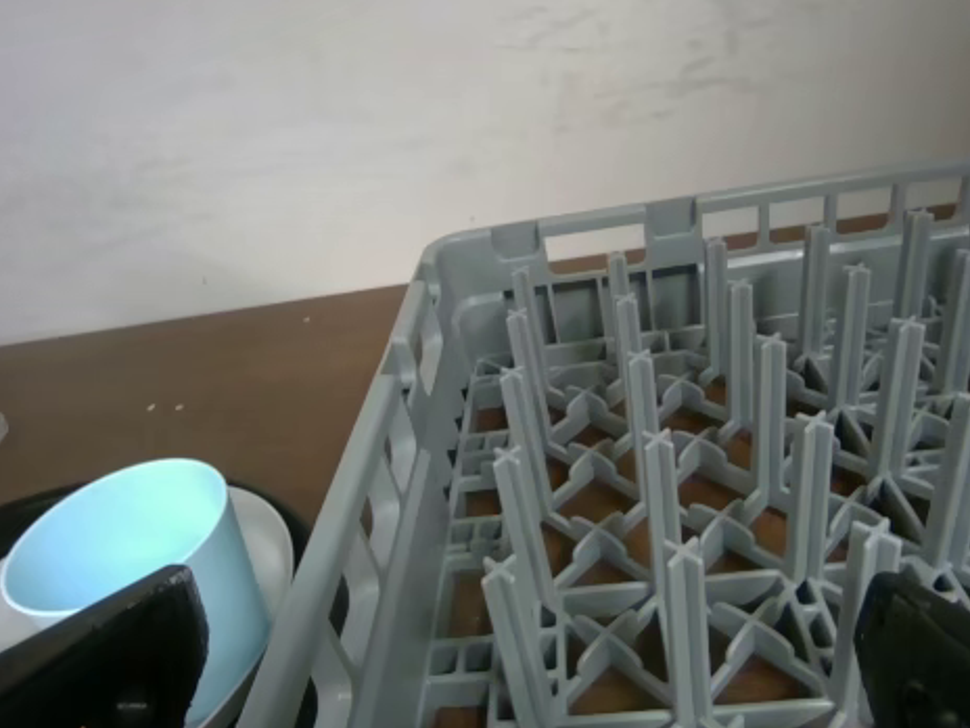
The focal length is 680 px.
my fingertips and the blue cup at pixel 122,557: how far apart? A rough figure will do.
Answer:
0.25 meters
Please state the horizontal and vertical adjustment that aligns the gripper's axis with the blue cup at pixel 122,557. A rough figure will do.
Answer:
left by 0.17 meters, then down by 0.12 meters
